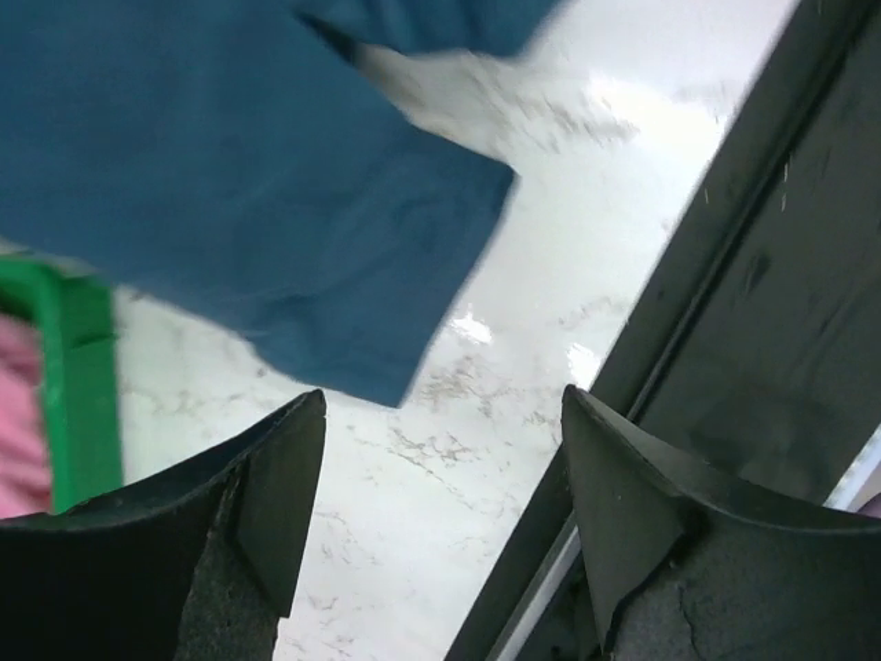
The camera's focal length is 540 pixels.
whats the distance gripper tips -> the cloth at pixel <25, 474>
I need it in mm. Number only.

292

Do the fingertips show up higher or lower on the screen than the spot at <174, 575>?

higher

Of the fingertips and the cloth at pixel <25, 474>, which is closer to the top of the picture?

the fingertips

